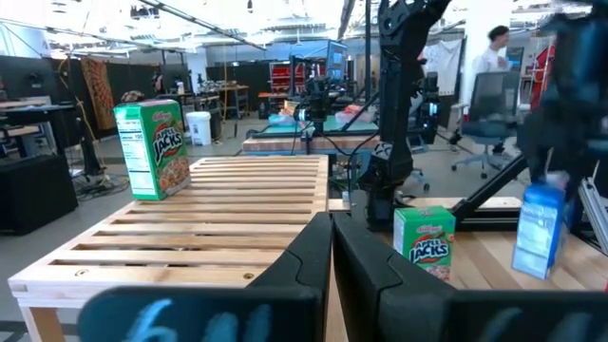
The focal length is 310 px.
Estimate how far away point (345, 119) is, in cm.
208.9
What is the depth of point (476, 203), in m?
0.606
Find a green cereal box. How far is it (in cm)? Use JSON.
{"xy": [148, 119], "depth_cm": 37.3}
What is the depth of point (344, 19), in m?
4.502
